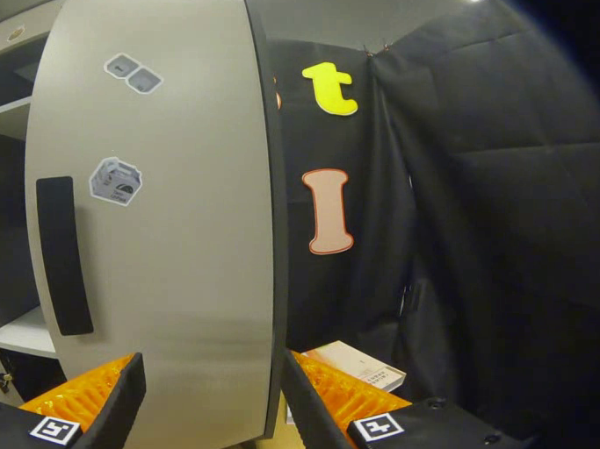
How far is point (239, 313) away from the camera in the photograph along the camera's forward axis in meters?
0.292

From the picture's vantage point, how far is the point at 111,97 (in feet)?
0.675

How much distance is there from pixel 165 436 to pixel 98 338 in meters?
0.216

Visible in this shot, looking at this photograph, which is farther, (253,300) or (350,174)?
(350,174)

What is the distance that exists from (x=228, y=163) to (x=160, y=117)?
0.089m

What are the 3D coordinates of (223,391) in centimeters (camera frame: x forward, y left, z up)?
(28.9, 8.0, -24.2)

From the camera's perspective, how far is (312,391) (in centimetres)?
10.1

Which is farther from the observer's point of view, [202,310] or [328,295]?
[328,295]

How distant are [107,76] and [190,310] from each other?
300mm

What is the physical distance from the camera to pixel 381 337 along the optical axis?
3.265 feet

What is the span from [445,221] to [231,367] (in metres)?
0.821

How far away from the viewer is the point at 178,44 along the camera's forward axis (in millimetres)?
237

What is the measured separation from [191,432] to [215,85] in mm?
514

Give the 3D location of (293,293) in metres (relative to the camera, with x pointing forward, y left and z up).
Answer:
(0.923, 0.013, -0.261)

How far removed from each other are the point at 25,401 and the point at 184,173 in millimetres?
593

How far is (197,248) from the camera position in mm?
263

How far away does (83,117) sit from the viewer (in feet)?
0.633

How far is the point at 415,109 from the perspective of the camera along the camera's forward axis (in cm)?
88.7

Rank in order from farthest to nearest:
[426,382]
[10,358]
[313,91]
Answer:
[313,91]
[426,382]
[10,358]

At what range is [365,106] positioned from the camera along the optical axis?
3.351ft

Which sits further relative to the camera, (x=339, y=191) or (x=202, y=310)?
(x=339, y=191)

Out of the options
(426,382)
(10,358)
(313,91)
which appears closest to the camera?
(10,358)

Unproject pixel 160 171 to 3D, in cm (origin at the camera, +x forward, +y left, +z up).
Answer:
(23.8, 12.9, 6.0)
